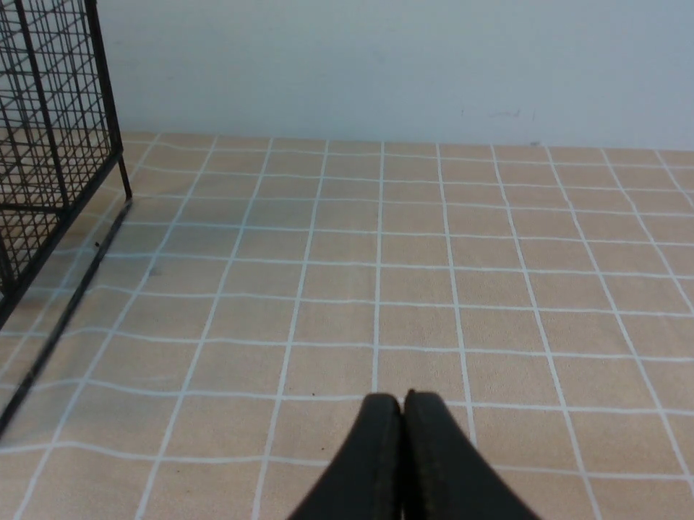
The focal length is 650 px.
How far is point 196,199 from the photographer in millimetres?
488

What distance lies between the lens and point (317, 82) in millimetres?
545

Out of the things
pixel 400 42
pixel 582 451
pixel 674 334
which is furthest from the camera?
pixel 400 42

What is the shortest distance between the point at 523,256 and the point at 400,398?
0.15m

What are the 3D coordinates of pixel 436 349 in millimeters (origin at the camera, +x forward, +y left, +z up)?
(358, -49, -50)

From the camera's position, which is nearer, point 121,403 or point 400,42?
point 121,403

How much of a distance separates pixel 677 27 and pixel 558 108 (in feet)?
0.34

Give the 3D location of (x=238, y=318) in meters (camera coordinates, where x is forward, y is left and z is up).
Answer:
(0.380, 0.062, -0.034)

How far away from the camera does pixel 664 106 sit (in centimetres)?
53.3

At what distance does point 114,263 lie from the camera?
424mm

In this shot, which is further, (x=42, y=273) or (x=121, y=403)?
(x=42, y=273)

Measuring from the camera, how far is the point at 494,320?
14.88 inches

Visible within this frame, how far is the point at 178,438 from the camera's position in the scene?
12.23 inches

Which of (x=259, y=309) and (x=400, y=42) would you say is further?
(x=400, y=42)

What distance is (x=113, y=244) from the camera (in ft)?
1.45

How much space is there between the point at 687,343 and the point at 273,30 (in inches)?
14.73

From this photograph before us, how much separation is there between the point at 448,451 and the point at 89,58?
44.5 centimetres

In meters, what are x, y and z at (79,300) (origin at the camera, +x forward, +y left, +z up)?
(0.393, 0.156, -0.024)

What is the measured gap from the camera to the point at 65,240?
442 mm

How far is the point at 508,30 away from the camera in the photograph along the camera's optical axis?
508 millimetres

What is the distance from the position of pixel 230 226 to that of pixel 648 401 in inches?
11.23

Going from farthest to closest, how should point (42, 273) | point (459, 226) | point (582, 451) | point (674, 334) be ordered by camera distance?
1. point (459, 226)
2. point (42, 273)
3. point (674, 334)
4. point (582, 451)

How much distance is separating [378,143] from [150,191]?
0.628ft
